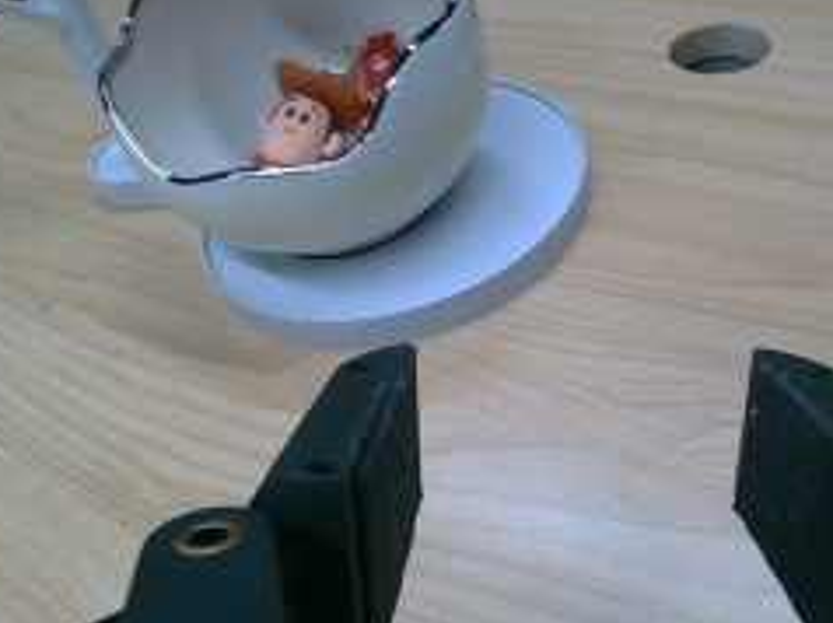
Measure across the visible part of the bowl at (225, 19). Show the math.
Real span ≈ 12.8 cm
Edges: (106, 108), (481, 108)
Span in pixels = 481 − 106 = 375 px
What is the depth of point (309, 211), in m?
0.252
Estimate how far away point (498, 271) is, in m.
0.278
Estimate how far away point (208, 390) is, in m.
0.283
